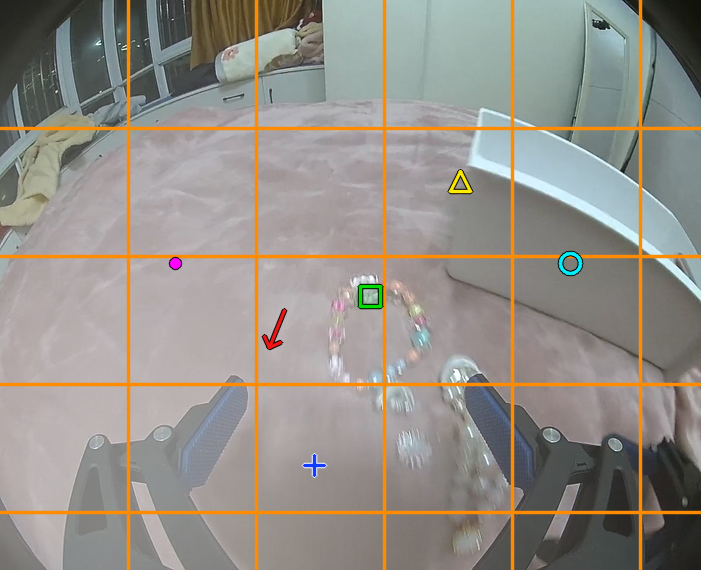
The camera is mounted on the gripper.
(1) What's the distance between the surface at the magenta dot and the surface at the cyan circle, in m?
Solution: 0.292
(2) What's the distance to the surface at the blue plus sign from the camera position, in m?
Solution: 0.120
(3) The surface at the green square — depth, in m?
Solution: 0.181
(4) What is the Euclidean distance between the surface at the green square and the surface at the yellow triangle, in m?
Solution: 0.195
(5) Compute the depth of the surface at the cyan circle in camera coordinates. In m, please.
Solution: 0.126
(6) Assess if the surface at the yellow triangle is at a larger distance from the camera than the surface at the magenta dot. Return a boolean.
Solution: True
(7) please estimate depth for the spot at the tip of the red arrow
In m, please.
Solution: 0.158
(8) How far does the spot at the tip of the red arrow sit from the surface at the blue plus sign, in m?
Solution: 0.075
